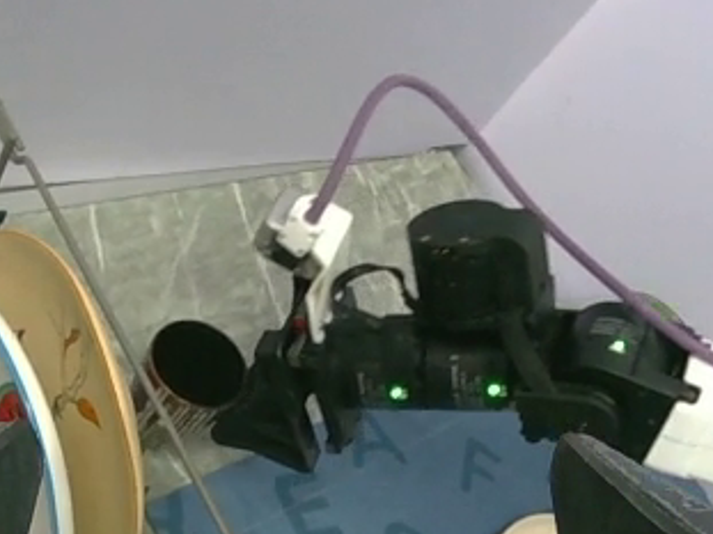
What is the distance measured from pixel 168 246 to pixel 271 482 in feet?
0.72

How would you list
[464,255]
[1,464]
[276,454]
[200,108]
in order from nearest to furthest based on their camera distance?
[1,464]
[464,255]
[276,454]
[200,108]

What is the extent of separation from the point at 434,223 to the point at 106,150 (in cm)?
33.2

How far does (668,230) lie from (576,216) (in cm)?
10.6

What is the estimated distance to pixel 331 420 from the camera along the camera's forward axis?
53.8cm

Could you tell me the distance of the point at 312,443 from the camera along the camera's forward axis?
1.813 feet

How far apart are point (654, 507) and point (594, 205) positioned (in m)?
0.92

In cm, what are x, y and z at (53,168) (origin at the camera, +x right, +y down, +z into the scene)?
(-23.3, -7.5, 68.9)

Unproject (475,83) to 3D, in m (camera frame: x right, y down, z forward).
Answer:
(0.124, -0.191, 0.967)

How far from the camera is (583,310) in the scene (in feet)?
1.64

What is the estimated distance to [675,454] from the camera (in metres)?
0.47

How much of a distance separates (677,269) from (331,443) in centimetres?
53.5

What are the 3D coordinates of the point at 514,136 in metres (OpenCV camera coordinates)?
(0.180, -0.148, 1.050)

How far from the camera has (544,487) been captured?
2.613ft

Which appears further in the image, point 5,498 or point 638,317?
point 638,317

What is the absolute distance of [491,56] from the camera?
938mm

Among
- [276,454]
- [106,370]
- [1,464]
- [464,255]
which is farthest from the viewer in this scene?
[276,454]

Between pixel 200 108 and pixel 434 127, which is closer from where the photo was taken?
pixel 200 108

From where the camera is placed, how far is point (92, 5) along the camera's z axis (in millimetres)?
563

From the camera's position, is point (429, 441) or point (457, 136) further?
point (457, 136)

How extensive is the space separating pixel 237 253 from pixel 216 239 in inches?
0.83

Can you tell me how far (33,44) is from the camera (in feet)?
1.85

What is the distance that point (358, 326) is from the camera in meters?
0.53
